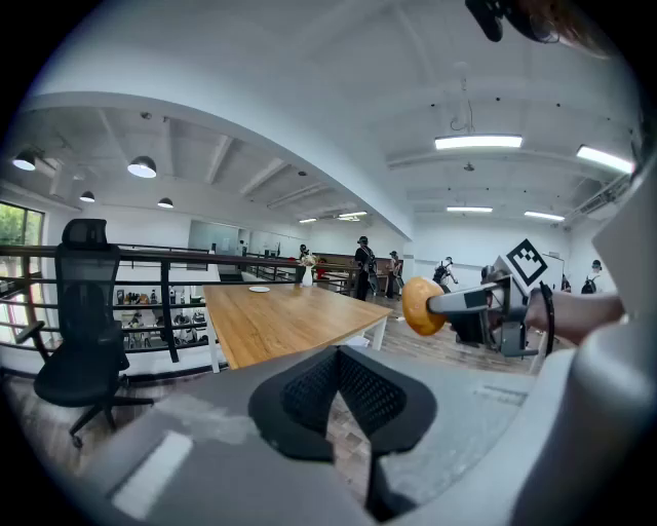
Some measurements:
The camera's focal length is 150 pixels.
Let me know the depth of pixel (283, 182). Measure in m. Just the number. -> 4.83
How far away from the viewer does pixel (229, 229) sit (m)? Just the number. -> 6.14
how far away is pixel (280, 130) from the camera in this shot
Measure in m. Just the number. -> 1.30
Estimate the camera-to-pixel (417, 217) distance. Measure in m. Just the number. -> 5.03
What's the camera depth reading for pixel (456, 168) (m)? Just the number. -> 2.64
